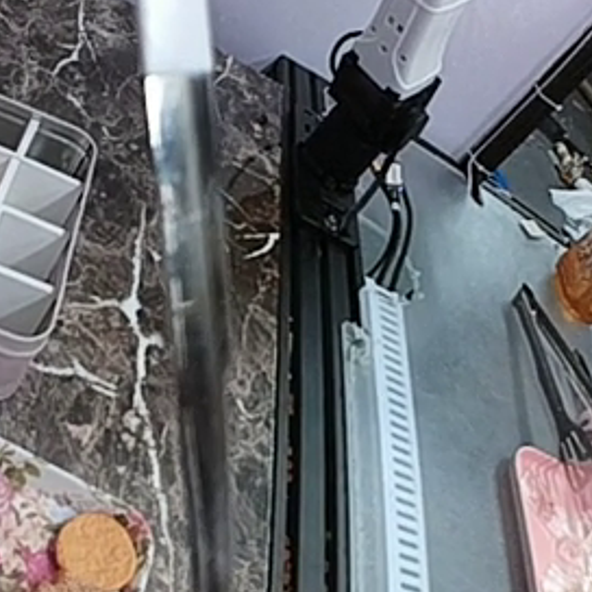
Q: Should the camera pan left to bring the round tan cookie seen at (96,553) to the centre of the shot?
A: yes
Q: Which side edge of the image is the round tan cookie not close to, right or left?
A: right
